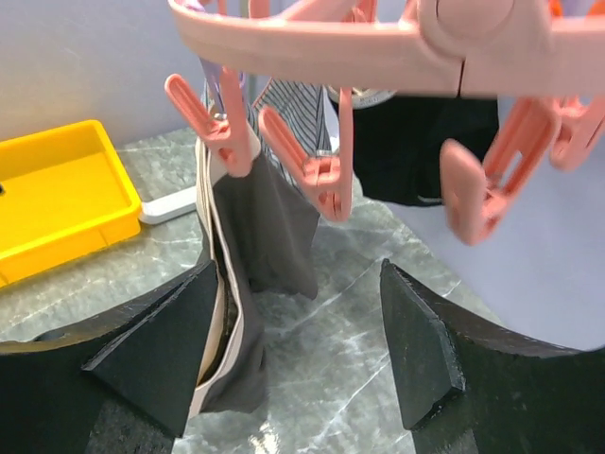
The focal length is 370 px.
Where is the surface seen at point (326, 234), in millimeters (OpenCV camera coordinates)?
(26, 14, 585)

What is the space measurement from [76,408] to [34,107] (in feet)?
2.283

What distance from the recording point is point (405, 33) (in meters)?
0.091

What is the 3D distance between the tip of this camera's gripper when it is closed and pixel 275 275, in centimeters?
26.9

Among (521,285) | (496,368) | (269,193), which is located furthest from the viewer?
(521,285)

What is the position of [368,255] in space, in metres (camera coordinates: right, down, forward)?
(0.088, 0.046, 0.562)

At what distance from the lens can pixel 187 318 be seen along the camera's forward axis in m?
0.114

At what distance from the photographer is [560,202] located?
39.5 centimetres

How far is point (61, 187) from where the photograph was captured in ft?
1.982

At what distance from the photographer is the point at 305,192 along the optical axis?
14.8cm

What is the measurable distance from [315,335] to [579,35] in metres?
0.436

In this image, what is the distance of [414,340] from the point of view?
3.87 inches

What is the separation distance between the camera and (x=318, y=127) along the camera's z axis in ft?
1.379

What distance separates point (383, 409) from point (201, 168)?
0.340 metres

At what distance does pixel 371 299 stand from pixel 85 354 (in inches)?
18.63

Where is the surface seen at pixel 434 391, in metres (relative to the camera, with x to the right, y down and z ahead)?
(0.028, 0.037, 0.082)

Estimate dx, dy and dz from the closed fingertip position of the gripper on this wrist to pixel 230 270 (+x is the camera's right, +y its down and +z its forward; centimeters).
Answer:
(-5.5, 1.5, 13.2)

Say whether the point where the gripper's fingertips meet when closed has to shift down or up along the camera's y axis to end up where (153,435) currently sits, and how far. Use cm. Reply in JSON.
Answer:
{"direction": "down", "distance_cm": 3.4}

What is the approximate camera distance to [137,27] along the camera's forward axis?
0.594m

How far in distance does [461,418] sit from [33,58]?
0.709 m

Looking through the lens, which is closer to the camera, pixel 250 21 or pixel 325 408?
pixel 250 21

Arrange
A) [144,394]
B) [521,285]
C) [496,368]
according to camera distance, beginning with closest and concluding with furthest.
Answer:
[496,368] < [144,394] < [521,285]

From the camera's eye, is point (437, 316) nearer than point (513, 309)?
Yes

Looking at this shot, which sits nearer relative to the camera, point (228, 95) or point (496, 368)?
point (496, 368)

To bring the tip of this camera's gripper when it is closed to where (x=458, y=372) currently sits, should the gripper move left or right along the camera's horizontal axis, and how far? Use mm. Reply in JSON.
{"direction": "right", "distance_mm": 33}

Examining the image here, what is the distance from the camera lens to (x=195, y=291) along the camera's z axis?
0.398 feet

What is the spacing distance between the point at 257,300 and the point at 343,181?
382 mm
